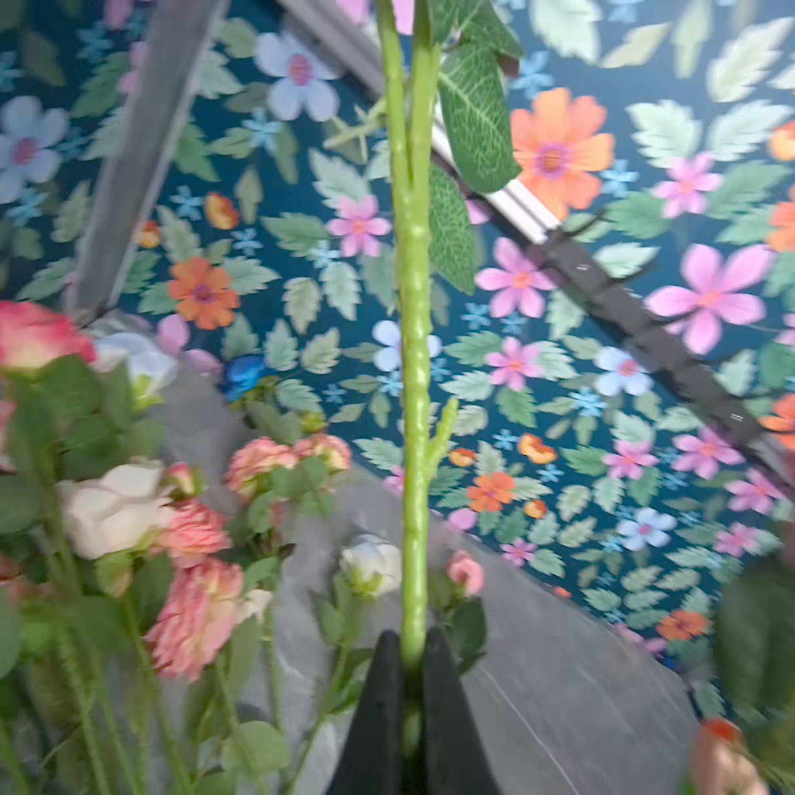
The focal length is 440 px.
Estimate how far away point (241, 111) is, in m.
0.473
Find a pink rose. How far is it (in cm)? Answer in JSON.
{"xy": [15, 335], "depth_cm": 32.7}
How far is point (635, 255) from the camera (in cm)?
51.5
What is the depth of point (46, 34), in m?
0.327
